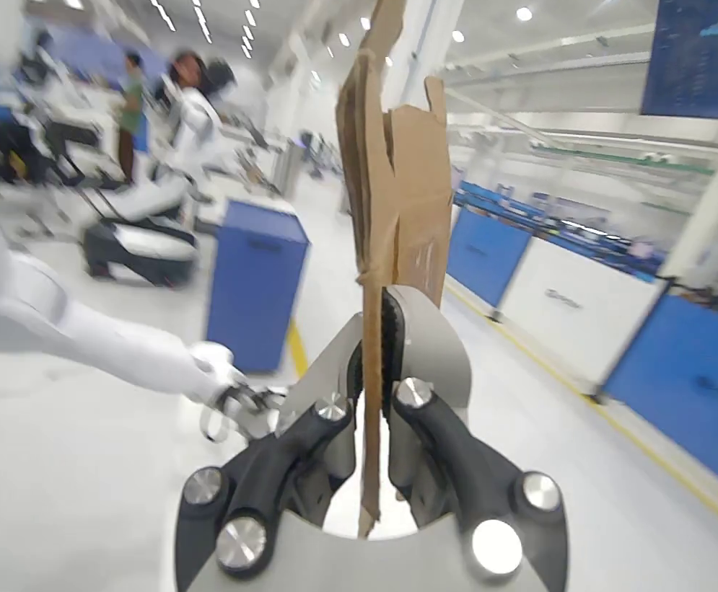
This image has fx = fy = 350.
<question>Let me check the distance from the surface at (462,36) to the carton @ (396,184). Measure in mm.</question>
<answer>Roughly 7944 millimeters.</answer>
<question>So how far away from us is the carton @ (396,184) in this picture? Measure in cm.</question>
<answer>Roughly 10.9 centimeters.</answer>
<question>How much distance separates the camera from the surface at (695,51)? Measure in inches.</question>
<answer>Roughly 109.2 inches.</answer>
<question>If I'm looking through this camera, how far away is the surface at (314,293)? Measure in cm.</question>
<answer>Roughly 339.2 centimeters.</answer>
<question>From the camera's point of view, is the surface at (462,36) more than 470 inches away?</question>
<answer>No.</answer>
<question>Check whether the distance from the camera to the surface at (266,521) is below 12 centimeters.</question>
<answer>Yes.</answer>
